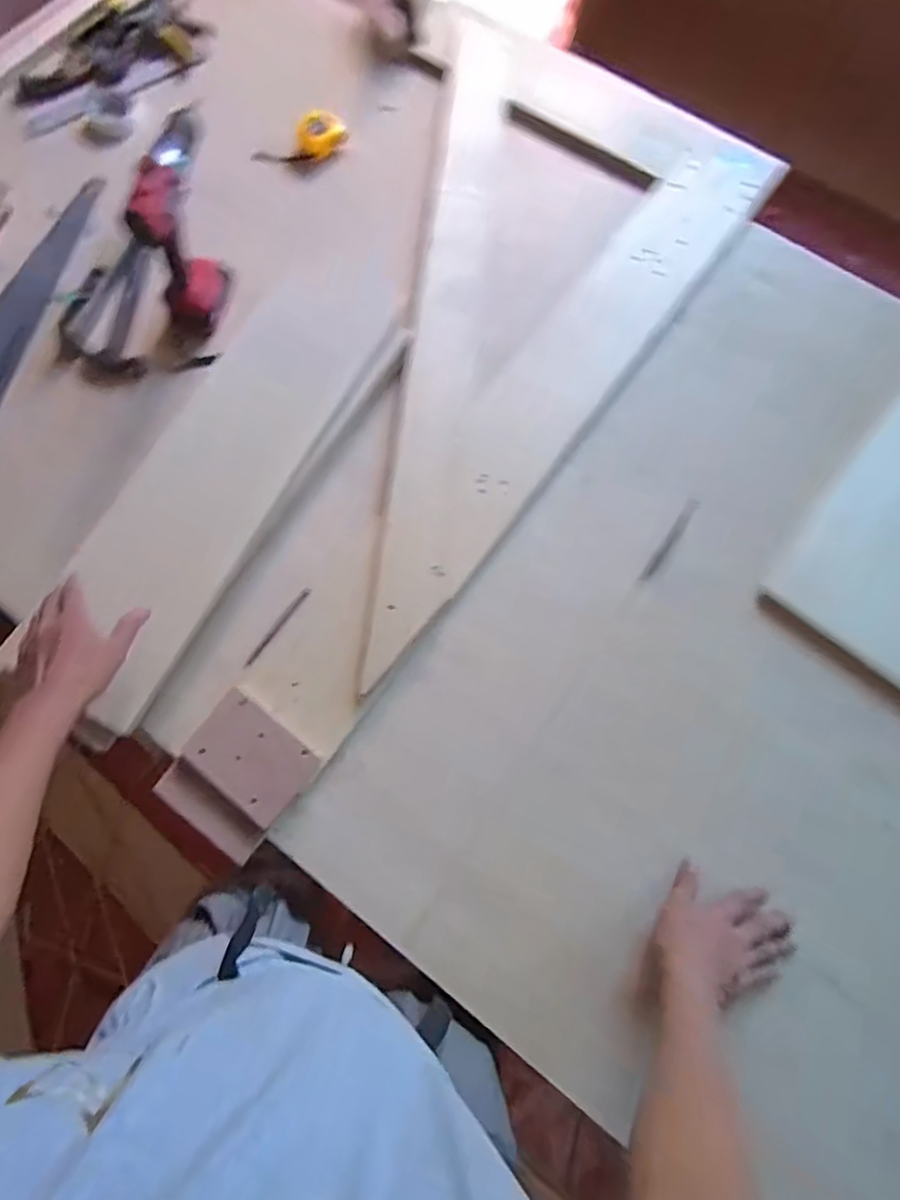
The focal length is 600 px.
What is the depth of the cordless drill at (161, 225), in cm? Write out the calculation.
Opposite edges: (167, 117), (212, 335)
True span ≈ 31.2 cm
Apparent span = √((212 - 167)² + (335 - 117)²) = 223 px
Distance = focal length × true span / apparent span = 600 × 31.2 / 223 = 83.9 cm
